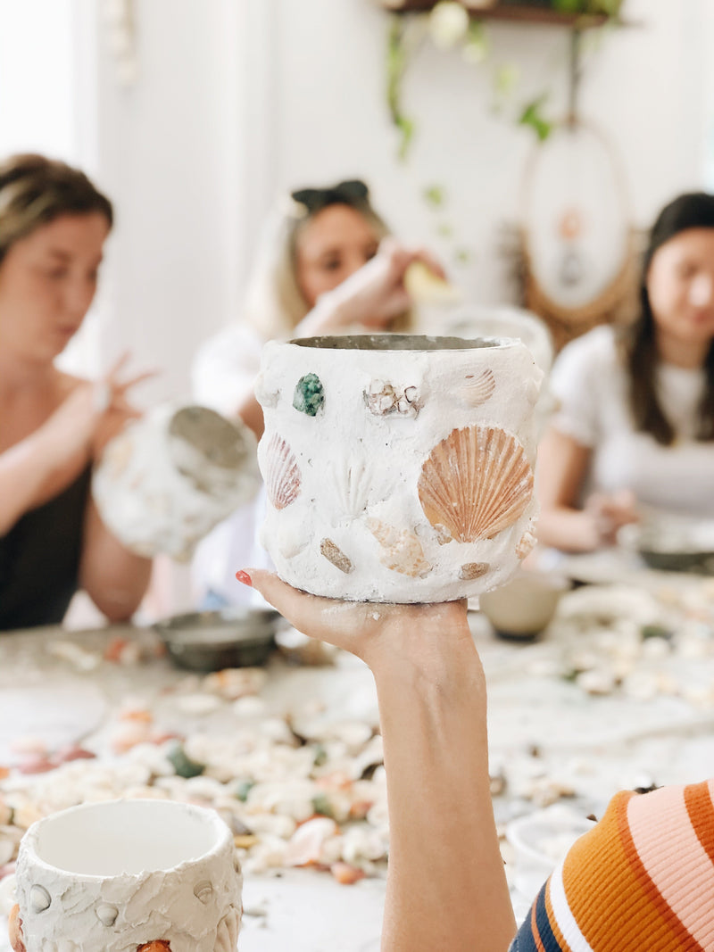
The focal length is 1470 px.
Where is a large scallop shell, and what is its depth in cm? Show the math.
Position in the image: (476, 483)
Edge pixels: (434, 525), (517, 440)
Size in pixels = √((517 − 434)² + (525 − 440)²) = 119 px
Actual size ≈ 6.8 cm
Distance from the camera = focal length × actual size / size in pixels = 1470 × 6.8 / 119 = 84.0 cm
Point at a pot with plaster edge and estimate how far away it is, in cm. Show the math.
Position in the image: (399, 463)
Edge pixels: (261, 466), (533, 463)
Size in pixels = √((533 − 261)² + (466 − 463)²) = 272 px
Actual size ≈ 15.4 cm
Distance from the camera = focal length × actual size / size in pixels = 1470 × 15.4 / 272 = 83.2 cm
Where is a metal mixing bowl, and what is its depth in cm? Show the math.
Position in the image: (220, 638)
Edge pixels: (164, 641), (274, 634)
Size in pixels = √((274 − 164)² + (641 − 634)²) = 110 px
Actual size ≈ 10.8 cm
Distance from the camera = focal length × actual size / size in pixels = 1470 × 10.8 / 110 = 144.3 cm
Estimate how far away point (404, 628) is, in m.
0.852
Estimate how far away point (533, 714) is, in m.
1.303
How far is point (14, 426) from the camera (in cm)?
172.9
